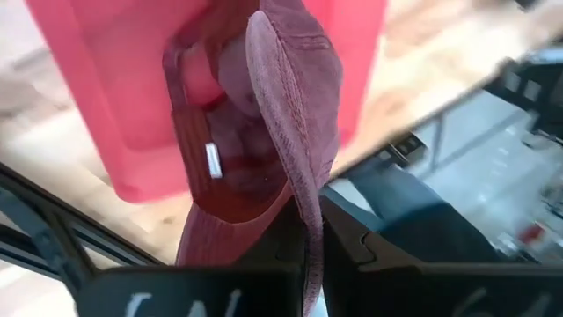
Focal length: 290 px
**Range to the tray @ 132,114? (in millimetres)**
276 millimetres

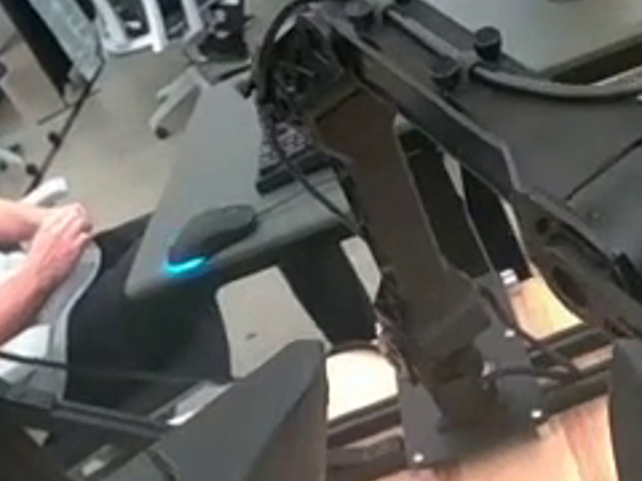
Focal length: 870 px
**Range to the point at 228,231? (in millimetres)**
1094 millimetres

